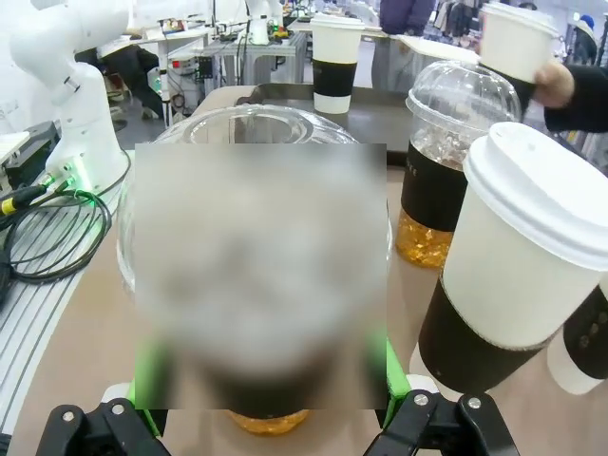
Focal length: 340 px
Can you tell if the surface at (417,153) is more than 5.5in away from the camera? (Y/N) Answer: Y
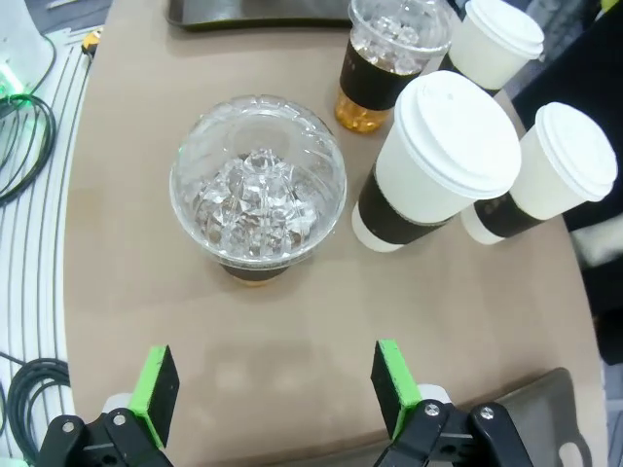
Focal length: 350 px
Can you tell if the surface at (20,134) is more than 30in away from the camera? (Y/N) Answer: N
